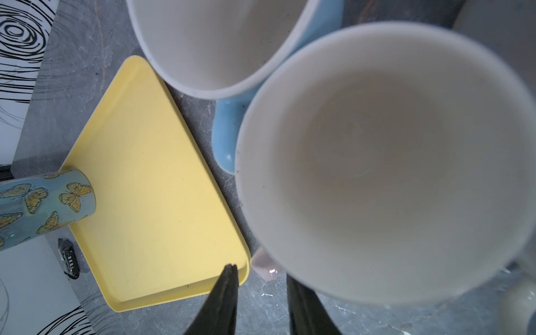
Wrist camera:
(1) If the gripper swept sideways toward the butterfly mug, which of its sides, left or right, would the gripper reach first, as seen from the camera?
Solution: Right.
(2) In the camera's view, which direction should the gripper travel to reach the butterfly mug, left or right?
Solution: Left.
